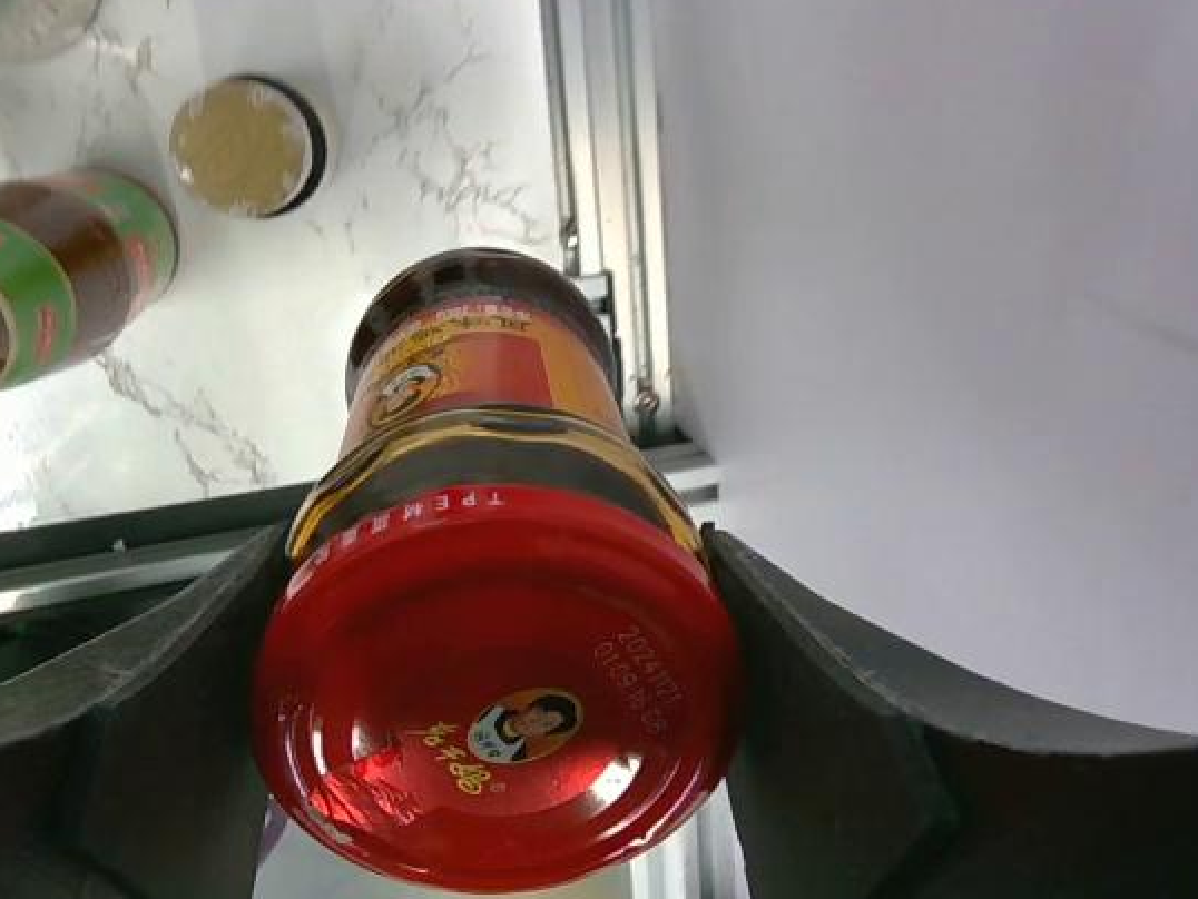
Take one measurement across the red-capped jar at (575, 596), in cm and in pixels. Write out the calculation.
Physical size ≈ 6.1 cm
Opposite edges: (293, 524), (733, 637)
Size in pixels = √((733 − 293)² + (637 − 524)²) = 454 px
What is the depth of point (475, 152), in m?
0.340
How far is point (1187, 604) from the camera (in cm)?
16.6
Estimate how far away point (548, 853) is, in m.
0.116
